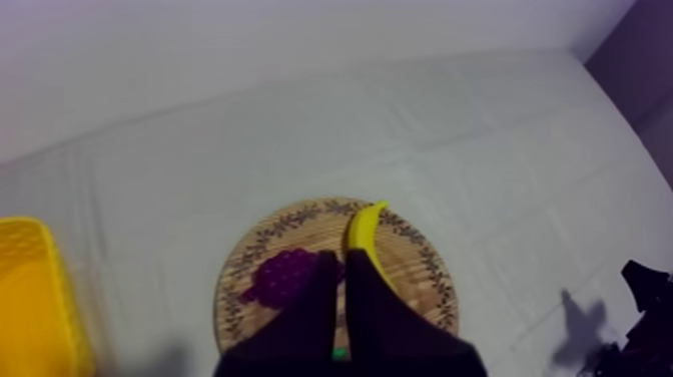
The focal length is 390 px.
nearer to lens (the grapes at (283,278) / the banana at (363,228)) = The grapes.
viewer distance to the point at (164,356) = 42.2 centimeters.
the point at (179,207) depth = 53.2 centimeters.
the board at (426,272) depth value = 55.1 centimeters.
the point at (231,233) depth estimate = 52.9 centimeters.
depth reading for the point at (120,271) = 46.3 centimeters.
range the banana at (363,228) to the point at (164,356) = 31.5 centimeters.
